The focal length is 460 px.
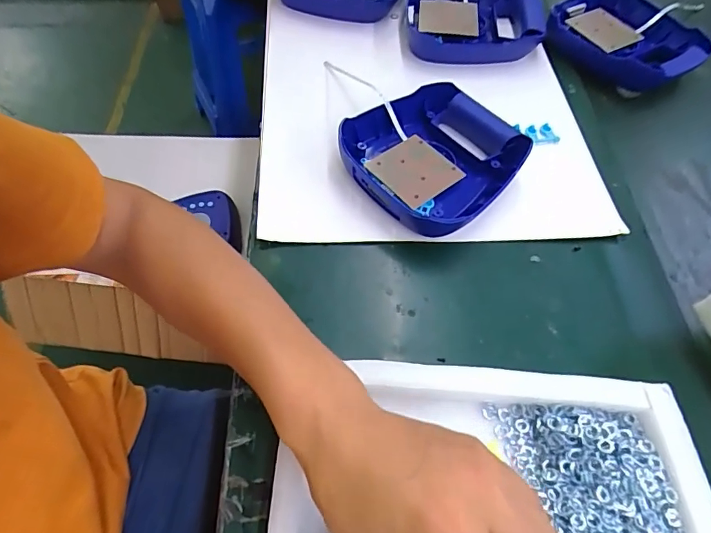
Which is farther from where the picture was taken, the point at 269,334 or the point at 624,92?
the point at 624,92

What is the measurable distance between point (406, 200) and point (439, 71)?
269 mm

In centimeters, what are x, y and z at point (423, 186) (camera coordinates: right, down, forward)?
(6.9, -8.3, 47.6)

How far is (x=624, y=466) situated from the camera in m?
0.34

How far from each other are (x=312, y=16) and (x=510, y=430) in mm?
591

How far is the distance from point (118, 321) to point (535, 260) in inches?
30.77

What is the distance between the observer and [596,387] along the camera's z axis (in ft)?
1.19

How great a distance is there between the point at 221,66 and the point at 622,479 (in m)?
1.32

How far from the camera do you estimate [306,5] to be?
648 millimetres

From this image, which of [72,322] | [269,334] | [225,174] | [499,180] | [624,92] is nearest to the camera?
[269,334]

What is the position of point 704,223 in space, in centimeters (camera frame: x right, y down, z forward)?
(36.9, -4.7, 51.5)

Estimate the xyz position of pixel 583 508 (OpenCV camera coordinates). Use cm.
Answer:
(15.5, 16.5, 33.3)

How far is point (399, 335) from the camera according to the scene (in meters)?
0.42

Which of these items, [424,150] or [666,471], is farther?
[424,150]

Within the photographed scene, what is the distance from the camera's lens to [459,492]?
0.731ft

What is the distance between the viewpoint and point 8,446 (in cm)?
29.9

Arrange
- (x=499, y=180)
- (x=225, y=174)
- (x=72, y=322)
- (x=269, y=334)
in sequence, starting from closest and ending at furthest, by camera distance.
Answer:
1. (x=269, y=334)
2. (x=499, y=180)
3. (x=72, y=322)
4. (x=225, y=174)

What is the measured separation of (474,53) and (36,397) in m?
0.61

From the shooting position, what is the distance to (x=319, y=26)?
2.185 feet

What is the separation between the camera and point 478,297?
0.44 metres

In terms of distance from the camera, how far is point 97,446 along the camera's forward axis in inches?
16.79

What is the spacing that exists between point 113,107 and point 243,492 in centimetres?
175.0
